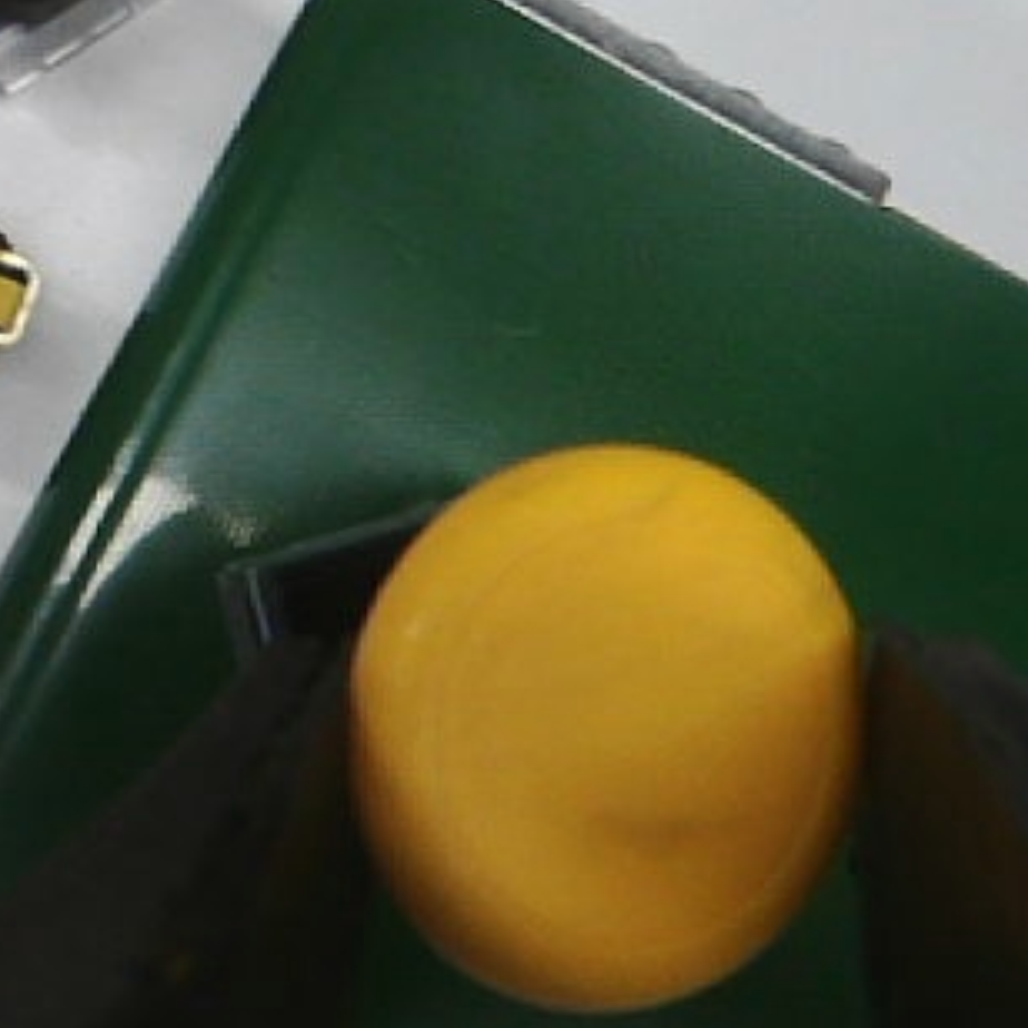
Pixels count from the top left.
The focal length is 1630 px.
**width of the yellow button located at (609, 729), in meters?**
0.038 m

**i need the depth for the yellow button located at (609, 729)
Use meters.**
0.119 m

